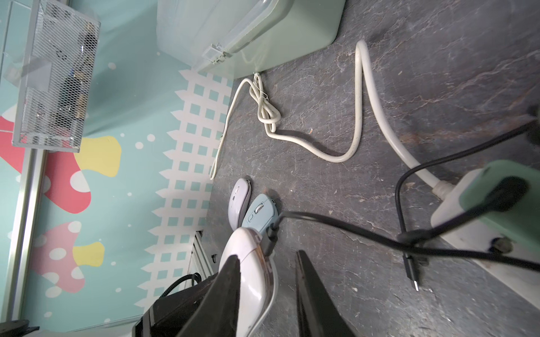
In which direction, leftward or rightward from the camera, would a sideways sweep of the white wireless mouse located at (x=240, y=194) bring it into contact with the white power strip? rightward
Is the gripper's horizontal pixel coordinate smaller or larger than the white wireless mouse's, when x is measured from the left edge of the camera image? larger
If a vertical line through the gripper splits the frame and I delete the piece holding the white power strip, is it the left or right piece that gets deleted? right
If the white power strip is ranked as less distant from the camera than the white wireless mouse, is that ranking wrong or correct? correct
